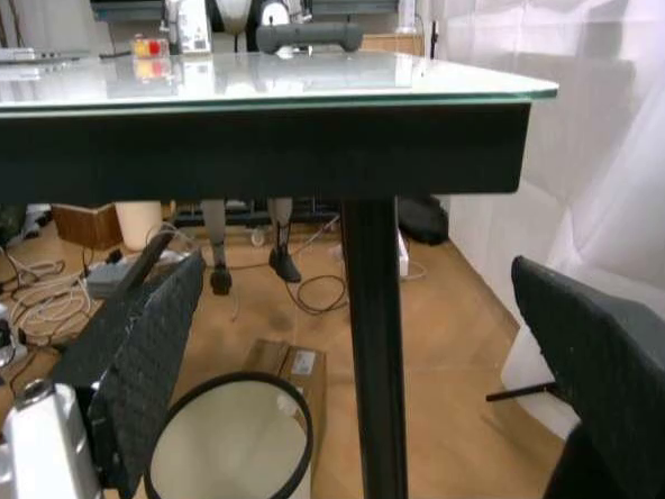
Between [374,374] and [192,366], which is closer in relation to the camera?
[374,374]

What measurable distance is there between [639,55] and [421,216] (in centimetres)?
127.4

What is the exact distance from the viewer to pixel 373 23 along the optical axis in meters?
2.361

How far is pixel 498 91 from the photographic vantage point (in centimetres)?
19.2

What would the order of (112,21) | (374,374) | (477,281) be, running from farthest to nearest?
(112,21) → (477,281) → (374,374)

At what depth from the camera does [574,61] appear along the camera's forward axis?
1.010m

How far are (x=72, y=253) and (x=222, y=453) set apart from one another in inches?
74.31

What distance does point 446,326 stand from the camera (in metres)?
1.429

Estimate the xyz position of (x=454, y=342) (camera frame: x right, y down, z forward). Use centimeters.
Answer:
(45.1, 25.7, 134.9)

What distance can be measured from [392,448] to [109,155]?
297 mm

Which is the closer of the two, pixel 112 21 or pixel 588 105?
pixel 588 105

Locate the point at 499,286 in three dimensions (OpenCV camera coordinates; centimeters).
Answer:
(65.7, 10.7, 144.1)

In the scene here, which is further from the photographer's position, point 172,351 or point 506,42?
point 506,42

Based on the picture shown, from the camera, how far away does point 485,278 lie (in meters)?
1.544

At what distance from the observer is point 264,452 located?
0.603 m

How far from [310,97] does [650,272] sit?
79.5cm

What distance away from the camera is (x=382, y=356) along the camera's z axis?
1.038ft

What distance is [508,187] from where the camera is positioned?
0.717 ft

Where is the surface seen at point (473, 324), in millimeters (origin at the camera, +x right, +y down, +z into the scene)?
(554, 220, 1435)

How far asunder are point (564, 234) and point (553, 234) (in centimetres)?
9.7

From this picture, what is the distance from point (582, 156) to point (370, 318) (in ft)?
3.172

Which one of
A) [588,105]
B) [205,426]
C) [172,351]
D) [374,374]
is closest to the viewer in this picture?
[172,351]

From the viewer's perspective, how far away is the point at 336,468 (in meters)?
0.961
